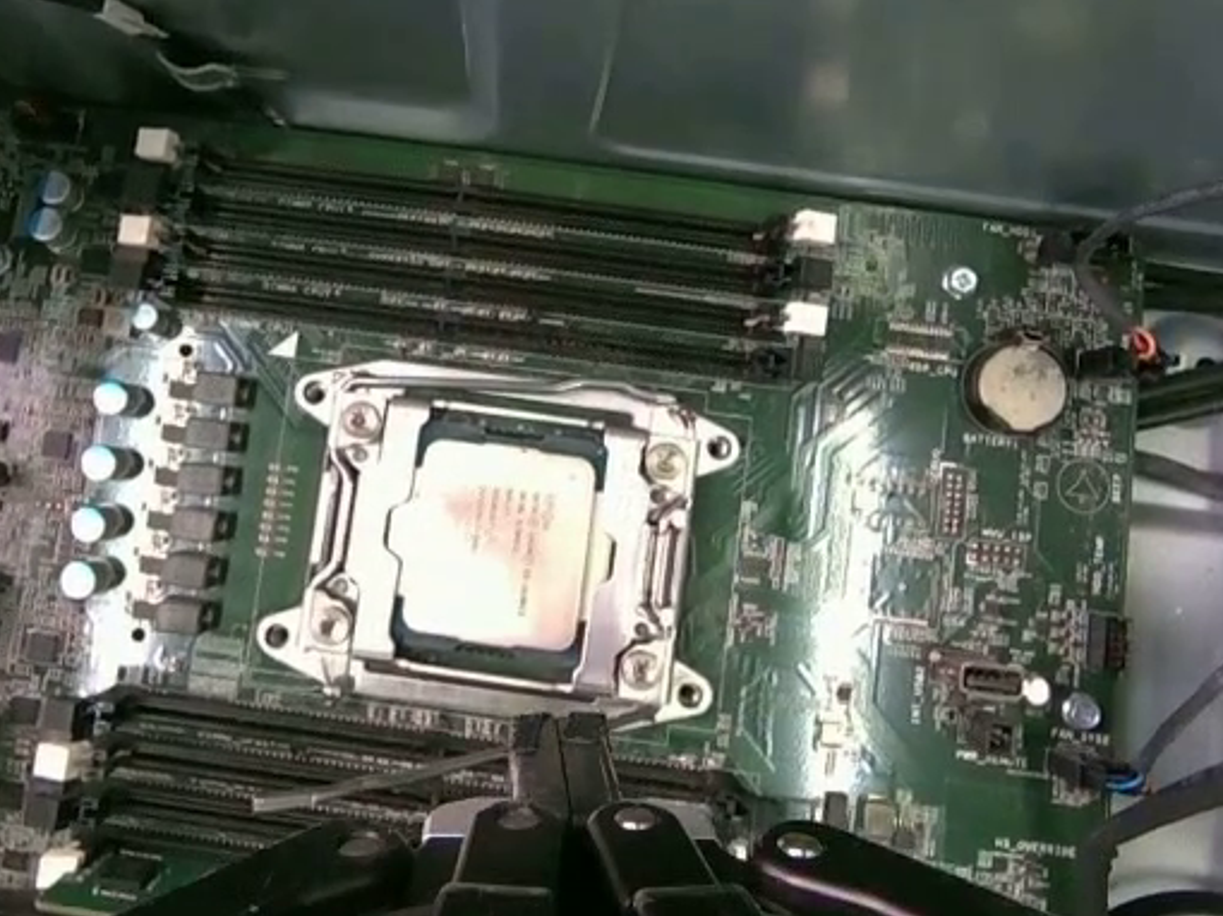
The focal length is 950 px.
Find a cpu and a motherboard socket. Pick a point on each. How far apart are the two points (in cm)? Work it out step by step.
Cpu: at (488, 535), depth: about 21.2 cm
Motherboard socket: at (660, 559), depth: about 21.1 cm
Difference in the image plane: about 3.9 cm
Depth difference = 21.2 - 21.1 = 0.1 cm
Total distance = sqrt(difference in the image plane^2 + depth difference^2) = sqrt(3.9^2 + 0.1^2) = 3.9 cm
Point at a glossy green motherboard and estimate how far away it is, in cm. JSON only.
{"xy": [936, 514], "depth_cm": 21.9}
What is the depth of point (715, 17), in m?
0.158
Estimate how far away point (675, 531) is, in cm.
21.3
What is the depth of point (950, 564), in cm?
21.8
